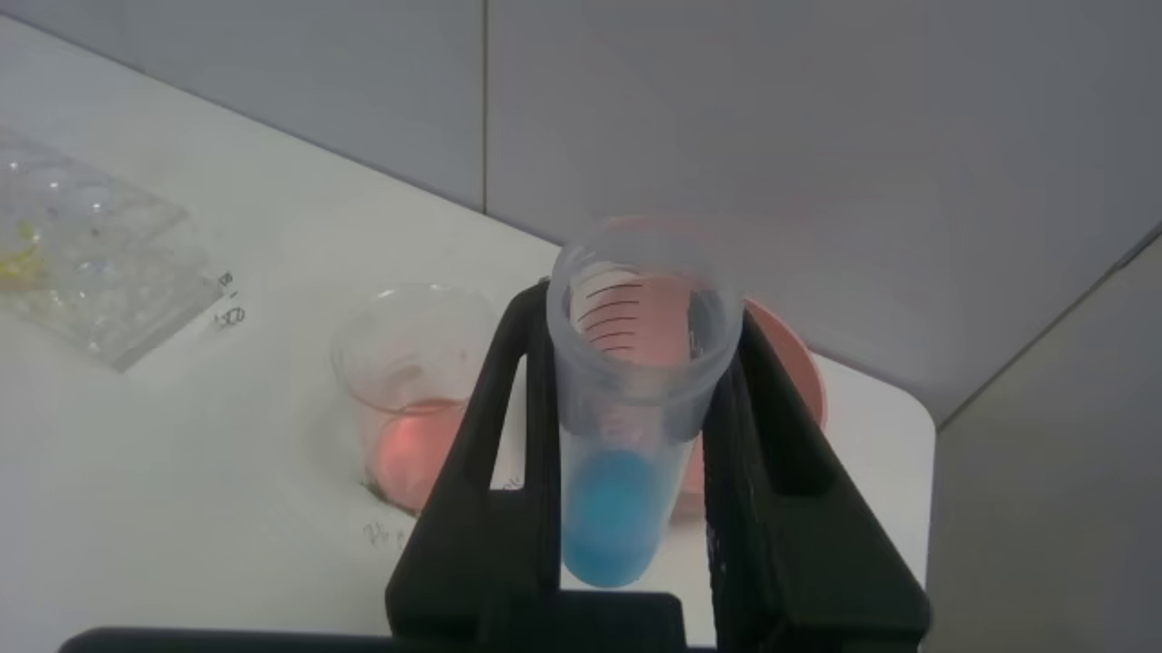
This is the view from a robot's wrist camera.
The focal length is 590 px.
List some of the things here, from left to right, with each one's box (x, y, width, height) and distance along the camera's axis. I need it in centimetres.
- clear plastic tray: [0, 127, 220, 243], 36.3 cm
- clear plastic cup: [332, 285, 164, 228], 34.0 cm

